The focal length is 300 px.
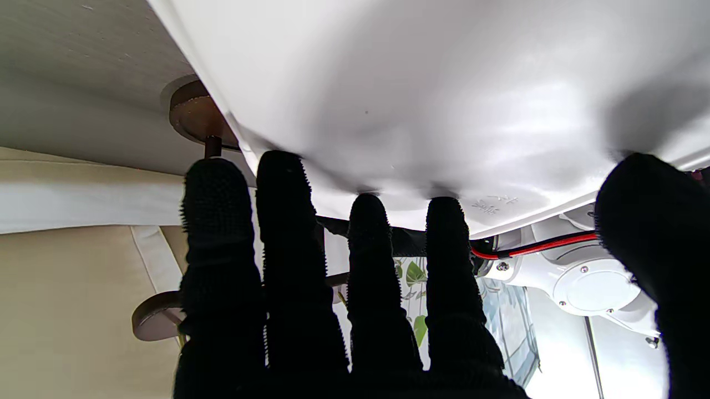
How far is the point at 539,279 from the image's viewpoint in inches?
10.68

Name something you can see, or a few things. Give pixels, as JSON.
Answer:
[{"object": "pouch", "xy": [444, 82]}]

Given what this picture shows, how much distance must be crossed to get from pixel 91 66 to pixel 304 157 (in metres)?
0.202

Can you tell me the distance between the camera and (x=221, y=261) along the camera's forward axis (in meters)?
0.078

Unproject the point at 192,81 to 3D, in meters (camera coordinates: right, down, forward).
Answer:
(-0.127, -0.087, 0.226)

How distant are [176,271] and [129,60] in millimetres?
302

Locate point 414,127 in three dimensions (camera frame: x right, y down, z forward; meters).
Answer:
(0.016, -0.021, 0.092)

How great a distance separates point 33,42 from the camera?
177 millimetres

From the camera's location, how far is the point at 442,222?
117 mm

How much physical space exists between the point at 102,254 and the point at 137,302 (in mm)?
70

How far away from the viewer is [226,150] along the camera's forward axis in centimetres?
36.1

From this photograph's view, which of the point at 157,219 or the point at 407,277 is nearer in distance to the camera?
the point at 157,219

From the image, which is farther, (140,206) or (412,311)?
(412,311)

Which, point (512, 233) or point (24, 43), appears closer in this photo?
point (24, 43)

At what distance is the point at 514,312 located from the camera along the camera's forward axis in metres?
2.485

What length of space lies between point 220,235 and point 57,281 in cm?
38.8

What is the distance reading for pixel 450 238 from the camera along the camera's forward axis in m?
0.112

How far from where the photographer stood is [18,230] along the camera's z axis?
0.310m
